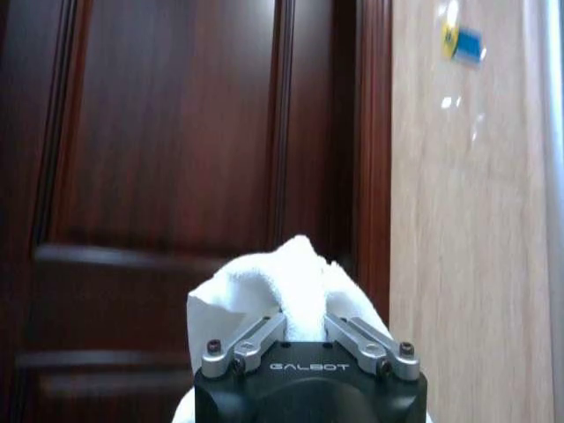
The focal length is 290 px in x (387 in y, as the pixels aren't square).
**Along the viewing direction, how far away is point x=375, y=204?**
Roughly 55.9 centimeters.

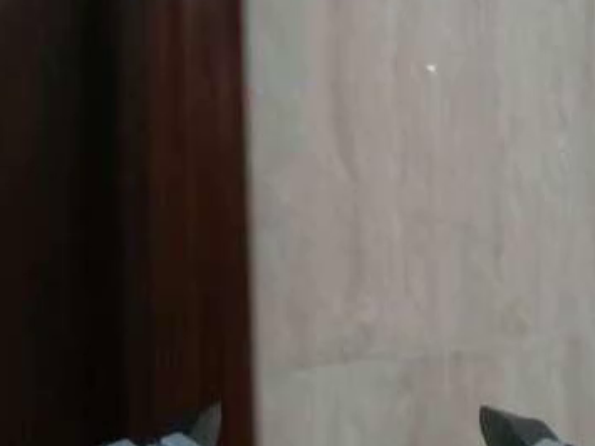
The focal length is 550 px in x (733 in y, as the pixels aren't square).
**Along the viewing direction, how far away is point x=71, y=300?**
Roughly 39.4 centimeters.

